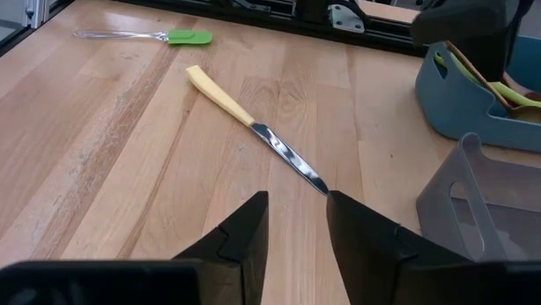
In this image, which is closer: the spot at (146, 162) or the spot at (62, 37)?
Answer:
The spot at (146, 162)
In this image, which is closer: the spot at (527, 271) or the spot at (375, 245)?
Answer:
The spot at (527, 271)
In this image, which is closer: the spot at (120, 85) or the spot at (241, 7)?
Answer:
The spot at (120, 85)
